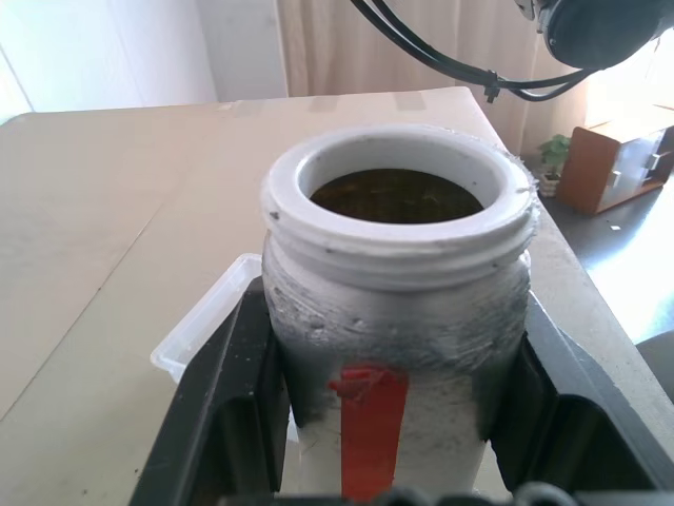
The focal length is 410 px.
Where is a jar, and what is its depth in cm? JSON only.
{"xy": [369, 273], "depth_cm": 5.2}
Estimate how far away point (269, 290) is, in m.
0.06
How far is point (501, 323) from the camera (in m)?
0.06
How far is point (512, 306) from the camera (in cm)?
6.0
